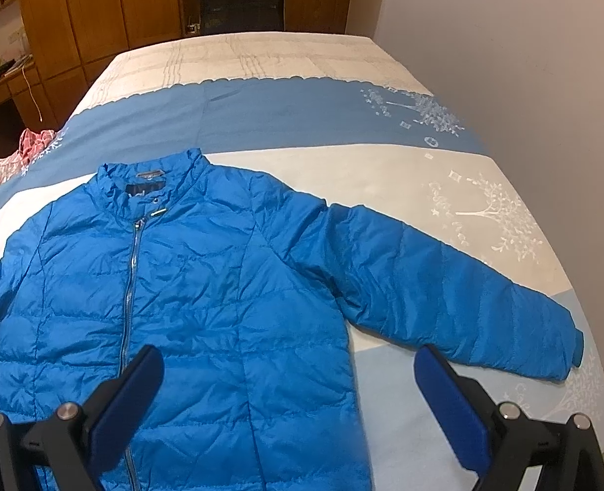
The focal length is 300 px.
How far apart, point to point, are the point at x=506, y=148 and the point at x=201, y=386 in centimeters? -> 120.5
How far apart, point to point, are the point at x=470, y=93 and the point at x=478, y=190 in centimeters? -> 88.2
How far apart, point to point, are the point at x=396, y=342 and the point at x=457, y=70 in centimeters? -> 131.4
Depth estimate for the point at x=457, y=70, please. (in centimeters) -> 106.6
